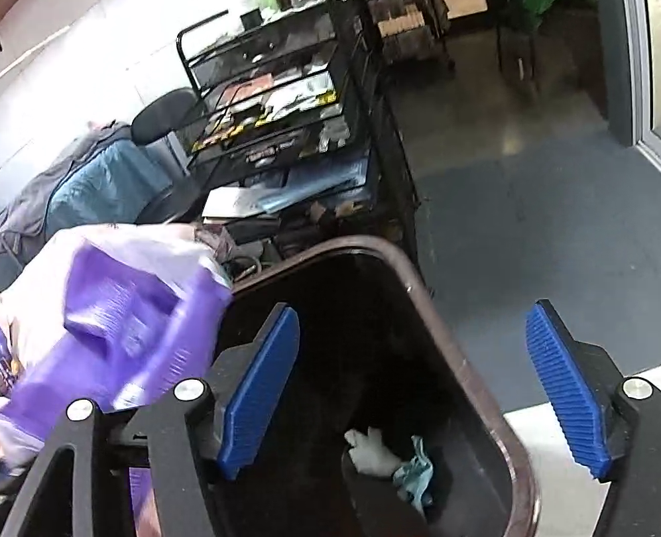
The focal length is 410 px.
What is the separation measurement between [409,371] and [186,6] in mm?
1284

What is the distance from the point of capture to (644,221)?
960mm

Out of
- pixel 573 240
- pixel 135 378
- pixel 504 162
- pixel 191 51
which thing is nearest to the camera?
pixel 135 378

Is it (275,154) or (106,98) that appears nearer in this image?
(275,154)

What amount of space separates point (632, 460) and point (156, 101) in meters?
1.505

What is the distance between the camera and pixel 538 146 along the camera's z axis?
1498mm

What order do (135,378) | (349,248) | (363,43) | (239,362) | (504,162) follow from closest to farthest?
(239,362), (135,378), (349,248), (363,43), (504,162)

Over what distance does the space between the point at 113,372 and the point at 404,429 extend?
0.442 m

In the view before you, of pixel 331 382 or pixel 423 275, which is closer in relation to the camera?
pixel 331 382

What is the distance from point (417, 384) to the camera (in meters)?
0.483

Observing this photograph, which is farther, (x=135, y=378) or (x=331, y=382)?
(x=331, y=382)

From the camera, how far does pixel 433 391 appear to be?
19.52 inches

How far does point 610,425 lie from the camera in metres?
0.062

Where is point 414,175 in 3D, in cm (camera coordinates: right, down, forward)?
(36.0, -40.5, 171.8)

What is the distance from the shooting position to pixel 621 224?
100.1 cm

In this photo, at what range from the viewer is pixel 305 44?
27.68 inches

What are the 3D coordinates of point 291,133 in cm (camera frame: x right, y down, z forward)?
(-7.6, -23.9, 70.7)

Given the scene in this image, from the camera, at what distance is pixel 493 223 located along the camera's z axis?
1.280 metres

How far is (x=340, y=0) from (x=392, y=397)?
0.729 metres

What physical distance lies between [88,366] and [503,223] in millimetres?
1312

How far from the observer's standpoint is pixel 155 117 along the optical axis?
126.2 centimetres

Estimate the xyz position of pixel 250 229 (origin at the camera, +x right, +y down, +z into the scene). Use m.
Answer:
(-0.163, -0.076, 0.814)

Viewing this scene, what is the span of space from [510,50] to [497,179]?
182.2 cm
